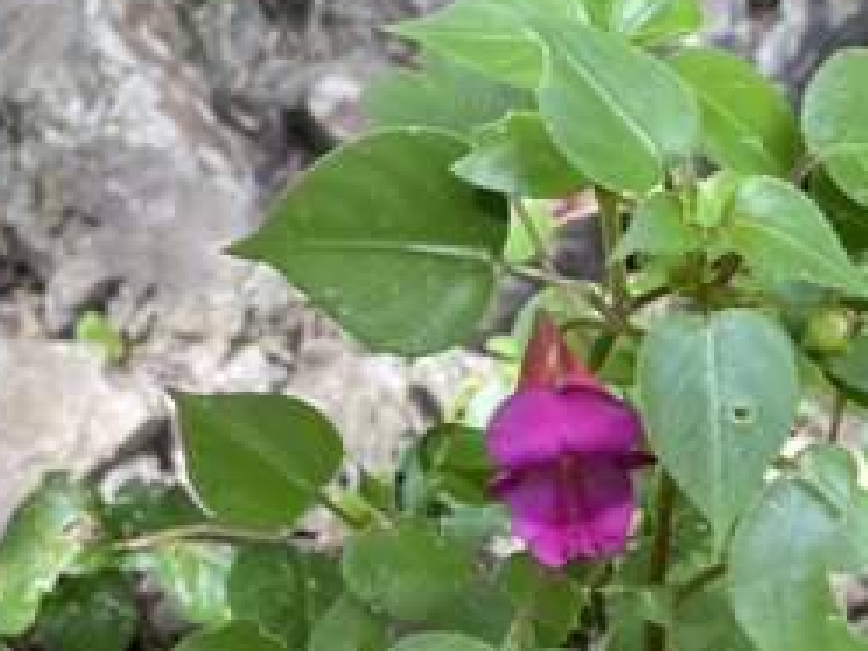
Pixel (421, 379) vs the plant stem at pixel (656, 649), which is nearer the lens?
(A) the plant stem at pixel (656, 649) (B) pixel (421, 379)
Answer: A
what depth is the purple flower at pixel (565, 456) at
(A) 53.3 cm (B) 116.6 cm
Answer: A
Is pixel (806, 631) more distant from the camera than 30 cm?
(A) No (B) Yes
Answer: B
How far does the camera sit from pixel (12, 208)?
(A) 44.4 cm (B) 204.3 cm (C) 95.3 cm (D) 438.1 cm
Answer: C
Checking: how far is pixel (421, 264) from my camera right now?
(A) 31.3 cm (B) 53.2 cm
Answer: B
